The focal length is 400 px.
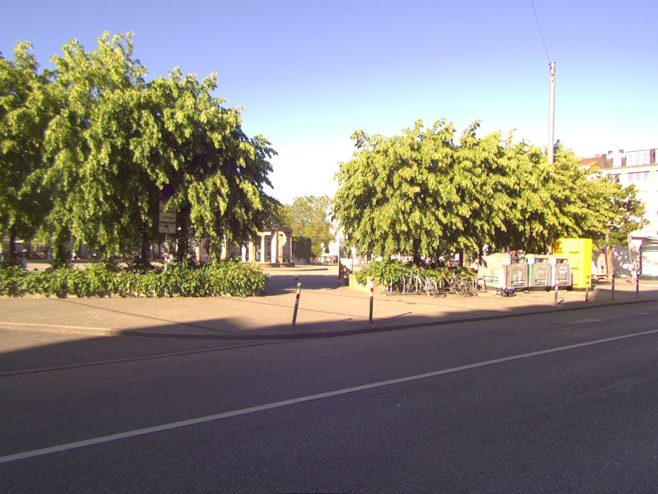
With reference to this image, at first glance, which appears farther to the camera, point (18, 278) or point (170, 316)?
point (18, 278)

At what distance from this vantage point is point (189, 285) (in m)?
13.4

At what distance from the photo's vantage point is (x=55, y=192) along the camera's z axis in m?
11.9

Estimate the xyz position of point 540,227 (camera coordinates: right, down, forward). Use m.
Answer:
(9.66, -0.83, 18.80)

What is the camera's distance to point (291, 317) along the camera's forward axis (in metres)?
9.86

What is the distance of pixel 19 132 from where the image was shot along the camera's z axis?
11.6m

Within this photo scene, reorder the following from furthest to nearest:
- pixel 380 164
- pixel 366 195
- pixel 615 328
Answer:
pixel 366 195
pixel 380 164
pixel 615 328

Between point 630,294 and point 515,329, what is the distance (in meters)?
12.0

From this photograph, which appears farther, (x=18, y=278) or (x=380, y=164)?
(x=380, y=164)

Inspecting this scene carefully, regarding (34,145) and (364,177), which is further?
(364,177)

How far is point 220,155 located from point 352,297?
6422 millimetres

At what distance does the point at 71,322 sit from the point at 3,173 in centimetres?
603

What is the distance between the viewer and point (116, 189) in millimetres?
11934

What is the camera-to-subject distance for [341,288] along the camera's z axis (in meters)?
16.5

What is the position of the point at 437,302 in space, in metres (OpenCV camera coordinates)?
(3.48, 1.71, 13.10)

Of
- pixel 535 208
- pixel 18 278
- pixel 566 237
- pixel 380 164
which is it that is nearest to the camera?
pixel 18 278

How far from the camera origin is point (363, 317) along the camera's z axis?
10118 mm

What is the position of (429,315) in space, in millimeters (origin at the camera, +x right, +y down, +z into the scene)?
(2589, 1697, 10516)

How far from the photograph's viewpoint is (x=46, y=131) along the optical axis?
36.4ft

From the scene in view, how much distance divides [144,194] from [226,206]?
2576 millimetres

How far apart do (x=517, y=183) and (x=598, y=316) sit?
933 centimetres

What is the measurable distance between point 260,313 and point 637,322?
8.97 meters

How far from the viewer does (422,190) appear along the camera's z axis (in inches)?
647
